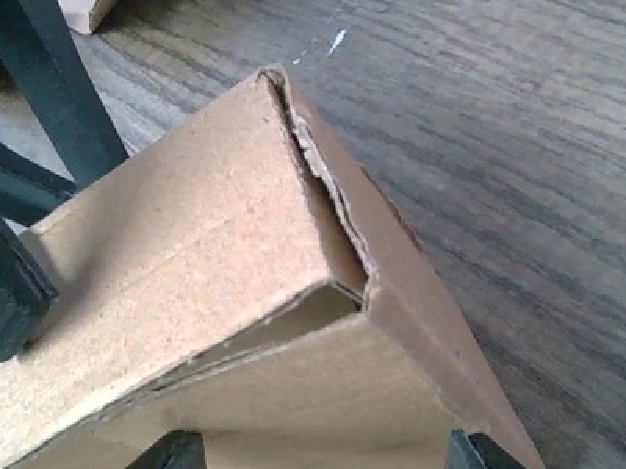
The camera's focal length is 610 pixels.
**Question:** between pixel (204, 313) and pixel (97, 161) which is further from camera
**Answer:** Pixel (97, 161).

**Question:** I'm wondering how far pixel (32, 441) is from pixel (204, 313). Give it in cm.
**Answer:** ~3.1 cm.

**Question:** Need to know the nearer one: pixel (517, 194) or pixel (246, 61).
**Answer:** Pixel (517, 194).

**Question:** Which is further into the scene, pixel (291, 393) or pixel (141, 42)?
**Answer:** Pixel (141, 42).

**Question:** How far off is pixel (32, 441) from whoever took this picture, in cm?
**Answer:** ~8.4 cm.

